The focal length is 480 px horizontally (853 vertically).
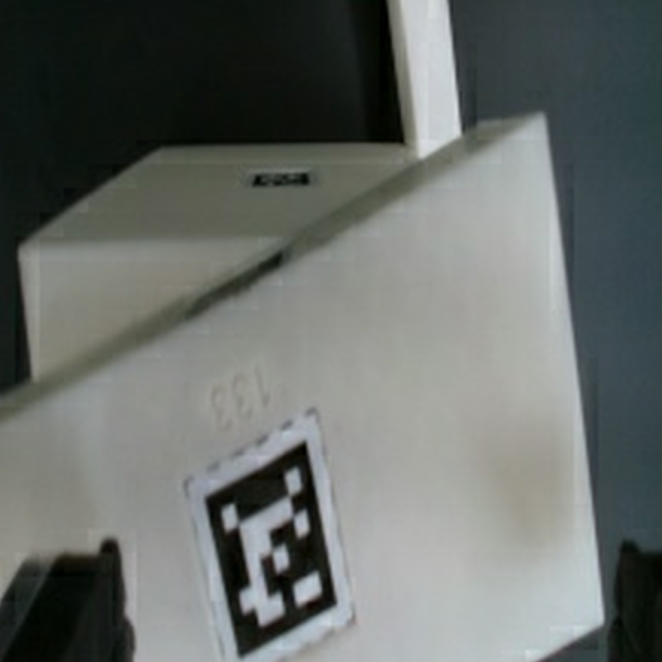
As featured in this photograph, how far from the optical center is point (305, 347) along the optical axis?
0.084 m

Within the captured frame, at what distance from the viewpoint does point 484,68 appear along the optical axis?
245 millimetres

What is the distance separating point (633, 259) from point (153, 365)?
0.892 ft

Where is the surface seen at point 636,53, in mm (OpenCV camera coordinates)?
(160, -82, 250)

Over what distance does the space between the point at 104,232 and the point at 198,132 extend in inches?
5.01

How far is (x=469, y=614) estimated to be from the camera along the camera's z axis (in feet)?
0.304

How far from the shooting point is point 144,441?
0.277 feet

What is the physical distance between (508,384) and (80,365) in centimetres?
7.8

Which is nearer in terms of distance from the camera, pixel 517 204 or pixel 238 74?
pixel 517 204

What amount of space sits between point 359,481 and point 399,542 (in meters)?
0.010

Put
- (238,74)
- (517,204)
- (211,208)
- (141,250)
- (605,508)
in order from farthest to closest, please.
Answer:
(605,508) > (238,74) > (211,208) > (141,250) > (517,204)

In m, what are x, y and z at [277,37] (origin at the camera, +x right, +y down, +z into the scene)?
(-0.026, -0.081, 0.235)

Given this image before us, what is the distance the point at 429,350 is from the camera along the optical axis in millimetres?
85

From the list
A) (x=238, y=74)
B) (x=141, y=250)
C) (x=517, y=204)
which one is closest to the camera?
(x=517, y=204)

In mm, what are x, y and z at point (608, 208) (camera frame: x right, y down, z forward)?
(152, -38, 261)

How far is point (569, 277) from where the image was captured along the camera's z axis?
0.266 metres

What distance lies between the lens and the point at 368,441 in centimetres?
8.7

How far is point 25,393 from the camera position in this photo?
0.298 ft

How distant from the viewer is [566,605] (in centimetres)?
9.3

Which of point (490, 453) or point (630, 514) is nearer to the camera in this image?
point (490, 453)

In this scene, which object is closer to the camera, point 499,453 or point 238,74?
point 499,453

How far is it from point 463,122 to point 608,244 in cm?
9.3
